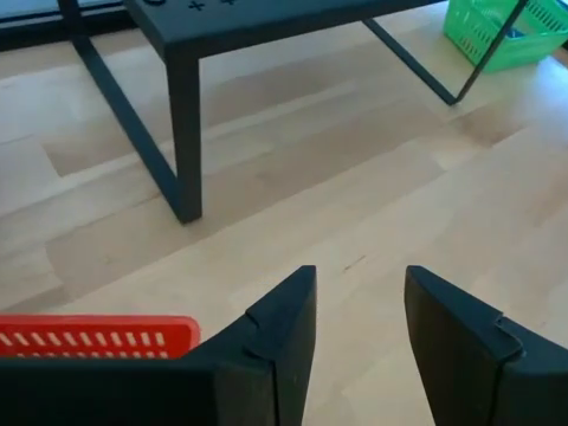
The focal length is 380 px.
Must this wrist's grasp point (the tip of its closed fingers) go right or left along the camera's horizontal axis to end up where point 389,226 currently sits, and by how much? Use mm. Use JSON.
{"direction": "right", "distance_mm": 68}

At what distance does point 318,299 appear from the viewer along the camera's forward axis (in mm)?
273

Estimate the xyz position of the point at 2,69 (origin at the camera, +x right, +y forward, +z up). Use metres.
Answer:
(-0.231, 0.342, 0.119)

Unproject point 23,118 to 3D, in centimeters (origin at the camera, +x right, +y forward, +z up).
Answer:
(-20.2, 31.9, 7.3)

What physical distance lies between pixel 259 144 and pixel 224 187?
0.06 m

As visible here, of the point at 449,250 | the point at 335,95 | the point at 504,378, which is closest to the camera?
the point at 504,378

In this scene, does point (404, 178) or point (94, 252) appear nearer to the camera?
point (94, 252)

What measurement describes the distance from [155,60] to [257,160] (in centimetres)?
14.6

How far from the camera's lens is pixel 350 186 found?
0.33 metres

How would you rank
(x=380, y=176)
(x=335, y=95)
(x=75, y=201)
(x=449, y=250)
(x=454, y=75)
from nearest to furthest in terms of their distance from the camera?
(x=75, y=201)
(x=449, y=250)
(x=380, y=176)
(x=335, y=95)
(x=454, y=75)

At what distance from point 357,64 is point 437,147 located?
0.13m

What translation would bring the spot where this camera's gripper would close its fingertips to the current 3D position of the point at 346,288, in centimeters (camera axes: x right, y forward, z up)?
(2.5, 17.3, -3.6)

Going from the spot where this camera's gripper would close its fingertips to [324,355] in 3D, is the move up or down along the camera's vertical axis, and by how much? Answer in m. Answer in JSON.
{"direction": "down", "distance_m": 0.075}

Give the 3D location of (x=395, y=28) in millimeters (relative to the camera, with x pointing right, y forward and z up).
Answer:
(143, 476, 235)

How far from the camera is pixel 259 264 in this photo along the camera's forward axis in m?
0.28

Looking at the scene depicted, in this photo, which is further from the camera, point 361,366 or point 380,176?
point 380,176

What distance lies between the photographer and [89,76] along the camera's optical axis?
353 mm

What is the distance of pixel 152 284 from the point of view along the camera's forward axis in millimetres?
263

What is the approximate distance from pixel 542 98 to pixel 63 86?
52.4 cm

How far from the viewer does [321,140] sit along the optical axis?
355 mm

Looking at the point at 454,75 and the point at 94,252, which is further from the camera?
the point at 454,75

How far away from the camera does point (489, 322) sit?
0.07 metres

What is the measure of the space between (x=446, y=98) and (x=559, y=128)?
0.15m

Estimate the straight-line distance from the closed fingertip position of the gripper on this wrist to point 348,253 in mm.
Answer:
191

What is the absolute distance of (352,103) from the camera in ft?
1.28

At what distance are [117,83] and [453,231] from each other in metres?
0.32

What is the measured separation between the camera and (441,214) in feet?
1.08
